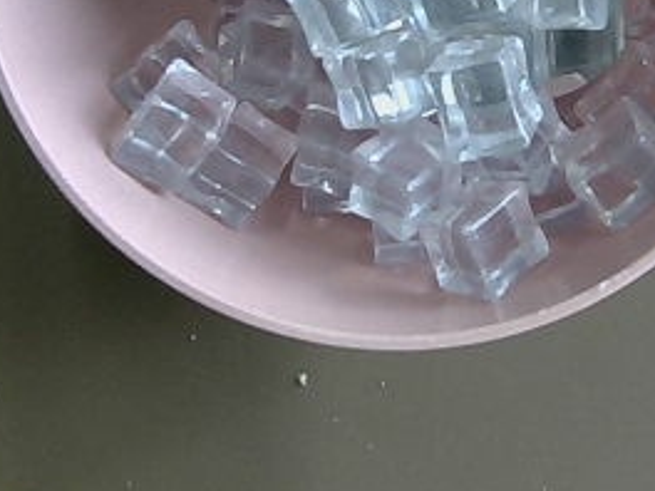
### Depth-wise, how much farther is the surface at <122, 296> than the surface at <341, 40>?
About 101 millimeters further away.

### Depth-wise, how much farther is the surface at <487, 474> than the surface at <490, 219>?
About 91 millimeters further away.

### Tell me if the surface at <239, 8> is nearer to the camera than 180 millimeters. Write 1 for yes and 0 for no.
0

### The surface at <35, 395>: more than 150 millimeters from the lens or not? Write 1 for yes and 0 for no.
1

### What distance is the surface at <160, 16> from the camera at?
336 millimeters from the camera.

